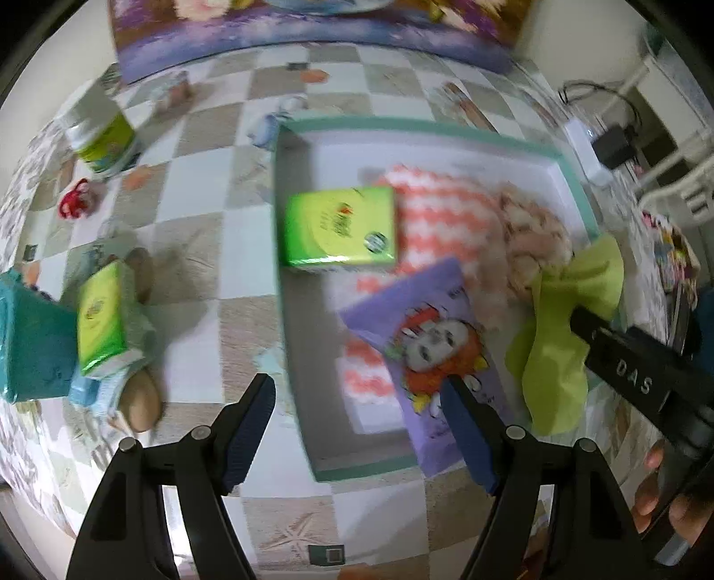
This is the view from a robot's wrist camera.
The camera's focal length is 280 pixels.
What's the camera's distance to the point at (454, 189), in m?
0.142m

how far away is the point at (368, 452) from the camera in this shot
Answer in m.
0.155m

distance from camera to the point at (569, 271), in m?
0.156m

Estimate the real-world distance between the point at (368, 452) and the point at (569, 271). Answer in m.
0.190m

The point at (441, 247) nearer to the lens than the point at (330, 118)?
yes

